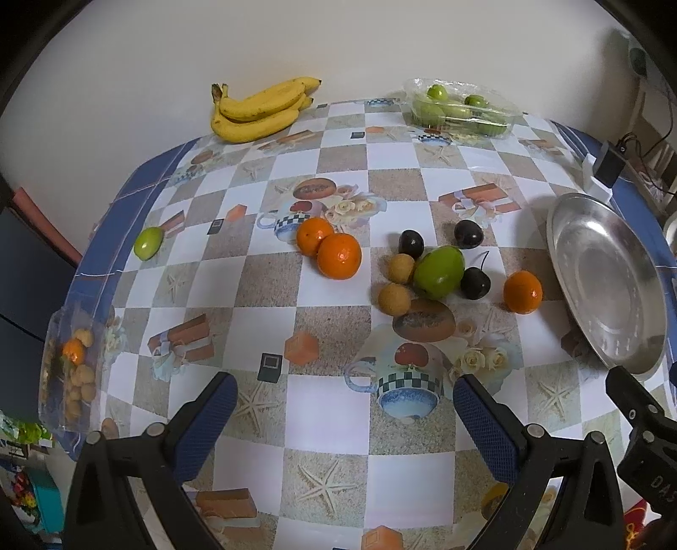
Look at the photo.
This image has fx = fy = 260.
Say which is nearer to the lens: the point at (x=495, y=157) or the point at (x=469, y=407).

The point at (x=469, y=407)

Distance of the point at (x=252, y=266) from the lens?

Around 0.261 meters

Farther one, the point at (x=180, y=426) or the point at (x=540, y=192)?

The point at (x=540, y=192)

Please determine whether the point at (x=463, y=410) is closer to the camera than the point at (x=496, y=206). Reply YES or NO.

YES

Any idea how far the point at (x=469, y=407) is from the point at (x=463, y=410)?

Around 0.006 meters

